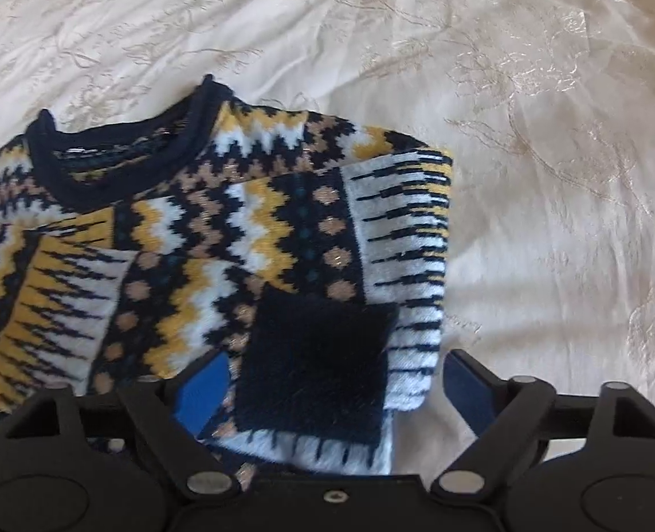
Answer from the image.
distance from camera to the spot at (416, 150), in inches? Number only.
8
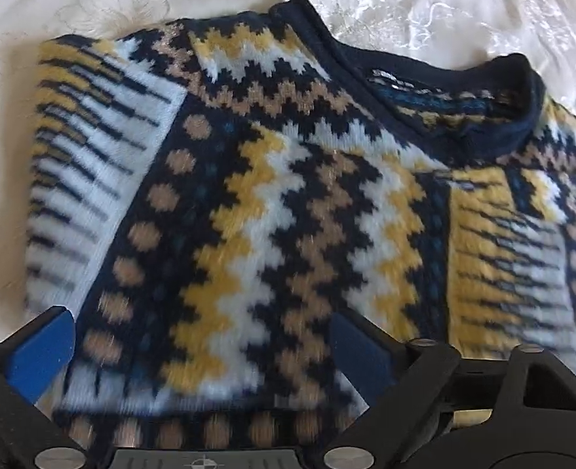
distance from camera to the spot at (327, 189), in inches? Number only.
8
